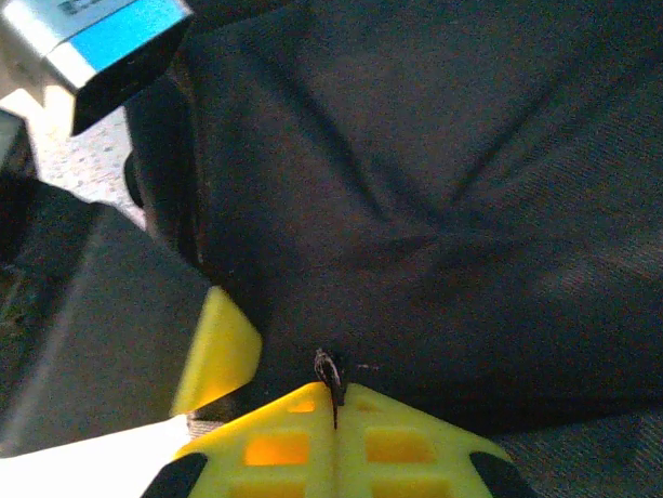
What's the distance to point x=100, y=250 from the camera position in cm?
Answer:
approximately 9.8 cm
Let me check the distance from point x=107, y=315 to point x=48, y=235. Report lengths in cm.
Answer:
approximately 2.3 cm
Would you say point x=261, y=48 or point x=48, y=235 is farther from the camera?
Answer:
point x=261, y=48
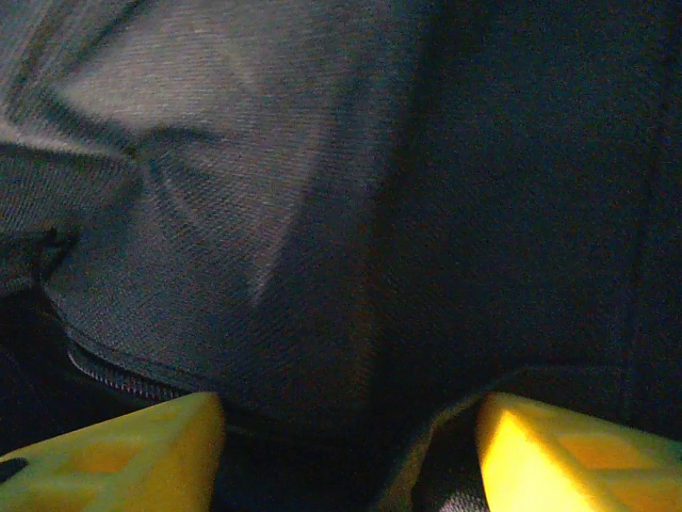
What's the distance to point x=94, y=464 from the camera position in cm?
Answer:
approximately 6.9 cm
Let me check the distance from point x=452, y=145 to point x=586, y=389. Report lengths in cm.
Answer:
approximately 5.9 cm
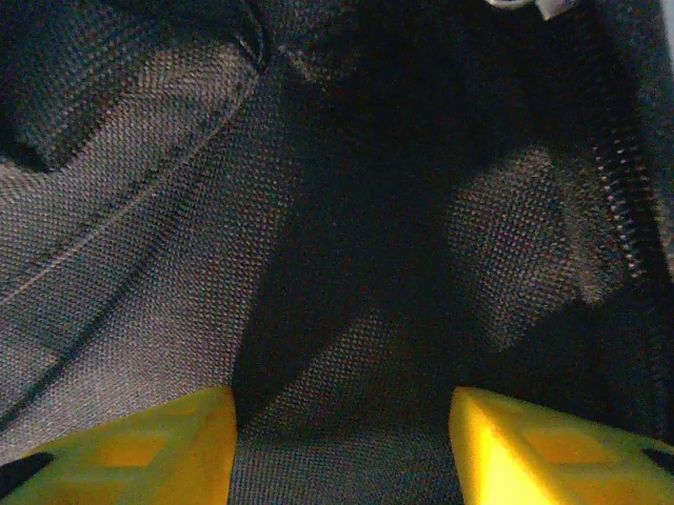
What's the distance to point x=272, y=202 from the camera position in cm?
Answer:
approximately 8.9 cm
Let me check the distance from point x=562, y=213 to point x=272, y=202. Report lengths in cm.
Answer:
approximately 6.1 cm
